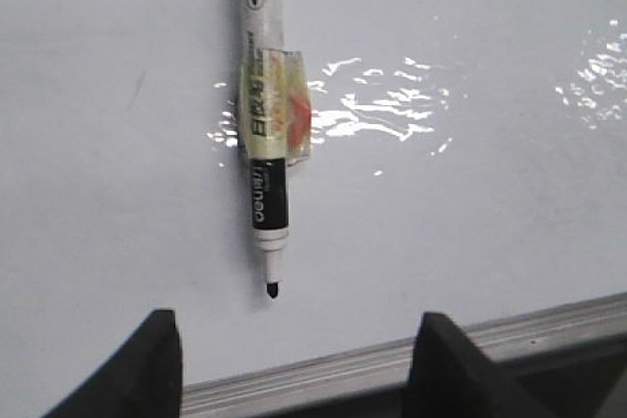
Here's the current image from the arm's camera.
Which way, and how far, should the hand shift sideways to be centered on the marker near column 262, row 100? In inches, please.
0.4 inches left
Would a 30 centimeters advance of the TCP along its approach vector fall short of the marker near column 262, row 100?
No
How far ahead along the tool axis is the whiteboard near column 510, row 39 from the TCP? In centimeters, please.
Roughly 18.9 centimeters
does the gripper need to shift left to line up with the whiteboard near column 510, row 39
No
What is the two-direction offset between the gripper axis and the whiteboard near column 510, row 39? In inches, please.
3.7 inches right / 0.9 inches up
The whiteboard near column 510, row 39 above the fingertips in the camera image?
Yes
